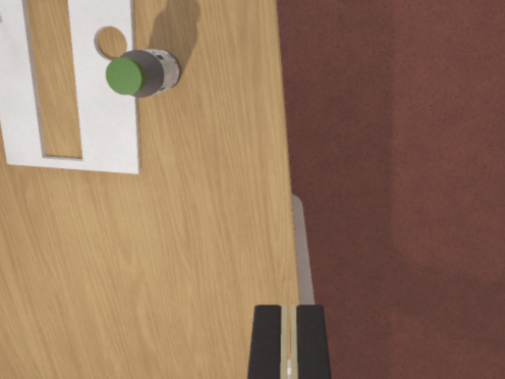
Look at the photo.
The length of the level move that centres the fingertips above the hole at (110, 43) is 20.4 cm.
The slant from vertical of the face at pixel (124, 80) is 90 deg.
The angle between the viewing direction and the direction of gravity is 19 deg.
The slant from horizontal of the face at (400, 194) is 0 deg.
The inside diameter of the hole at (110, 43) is 3.5 cm.
